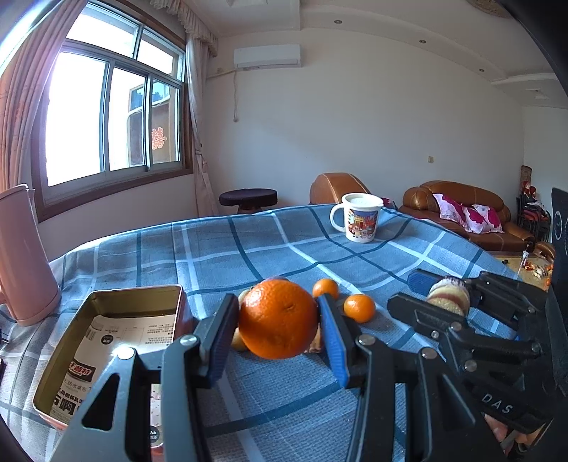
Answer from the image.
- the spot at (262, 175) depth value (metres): 2.50
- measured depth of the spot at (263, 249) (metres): 0.44
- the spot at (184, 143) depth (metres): 2.01
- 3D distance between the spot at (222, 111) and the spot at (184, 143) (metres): 0.65
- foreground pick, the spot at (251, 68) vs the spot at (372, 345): spot at (372, 345)
